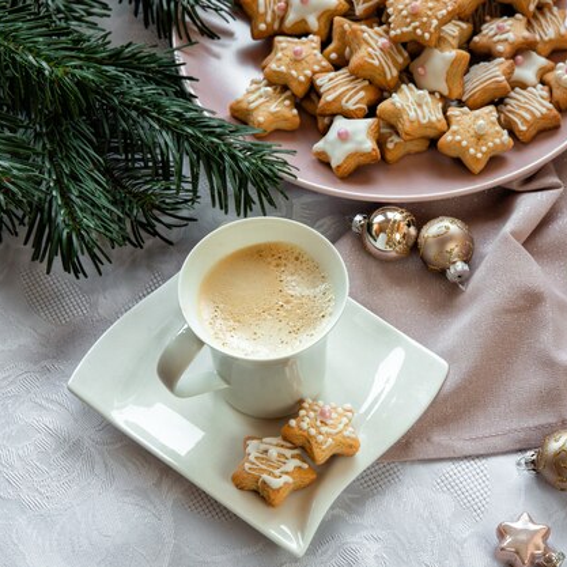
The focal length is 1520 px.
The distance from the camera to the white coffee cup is 29.6 inches.
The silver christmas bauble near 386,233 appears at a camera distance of 33.3 inches.
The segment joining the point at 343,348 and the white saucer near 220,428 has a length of 3.1 inches.
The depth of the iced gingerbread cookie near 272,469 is 30.0 inches.
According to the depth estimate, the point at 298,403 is 31.2 inches from the camera.
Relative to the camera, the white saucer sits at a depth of 31.1 inches.
